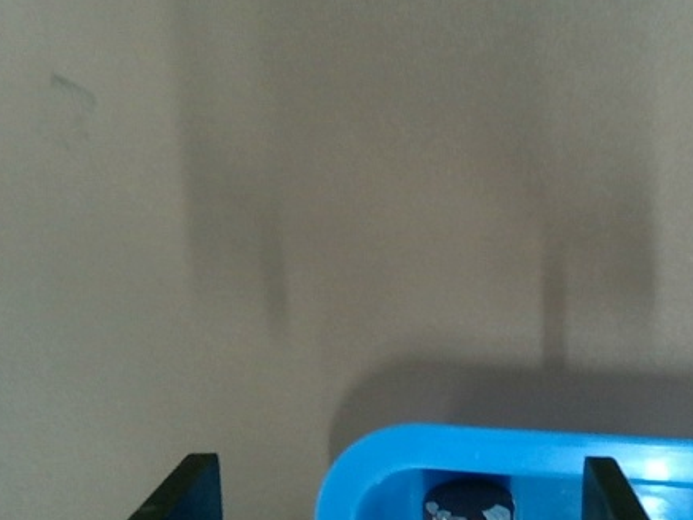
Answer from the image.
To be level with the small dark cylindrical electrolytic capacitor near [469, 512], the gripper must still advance 21 mm.
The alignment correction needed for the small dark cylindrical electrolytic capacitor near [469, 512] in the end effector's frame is 19 mm right and 18 mm down.
